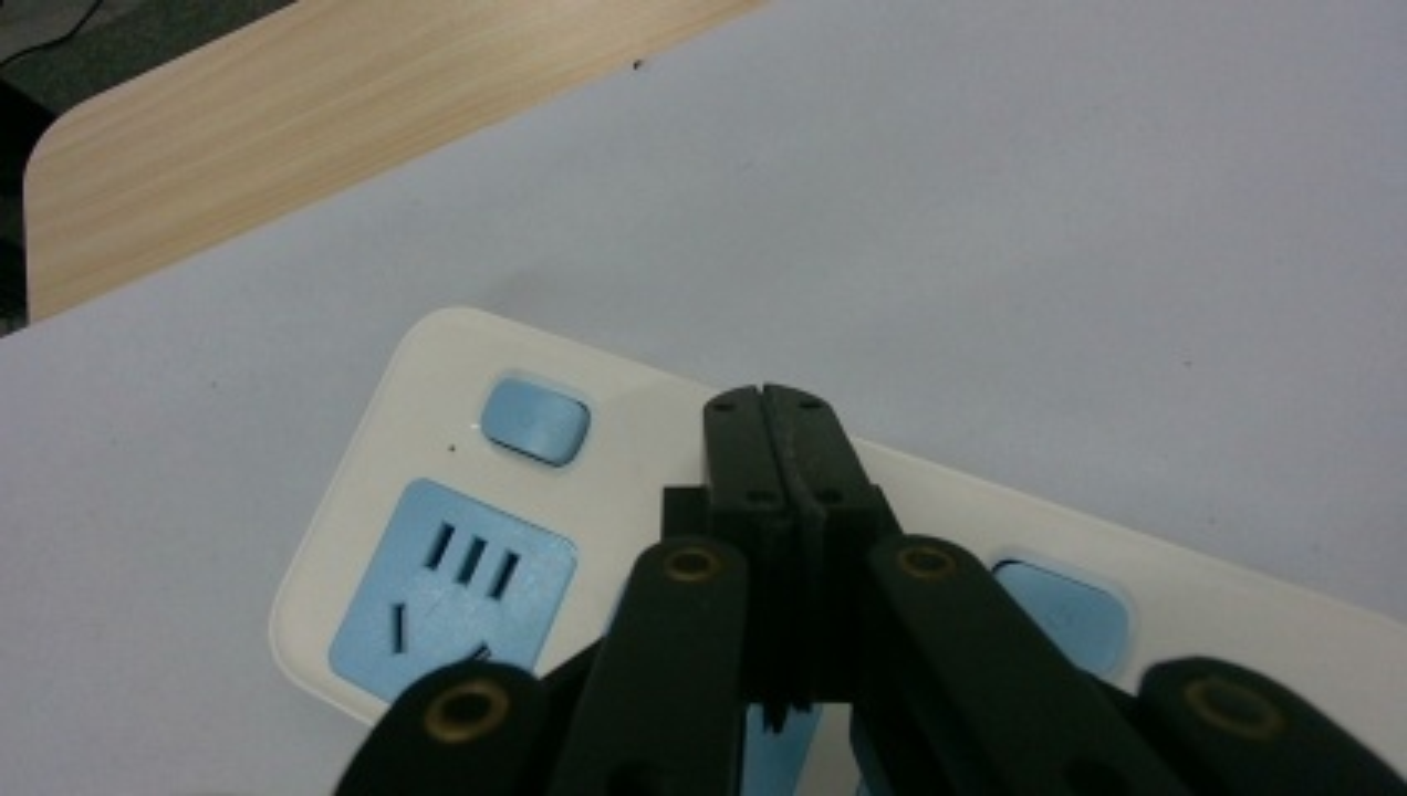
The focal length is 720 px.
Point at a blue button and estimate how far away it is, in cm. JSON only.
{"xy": [535, 422], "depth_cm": 11.9}
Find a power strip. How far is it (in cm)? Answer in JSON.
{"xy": [486, 522], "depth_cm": 11.7}
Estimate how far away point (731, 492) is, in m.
0.08
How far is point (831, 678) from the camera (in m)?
0.08
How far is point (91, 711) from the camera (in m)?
0.15
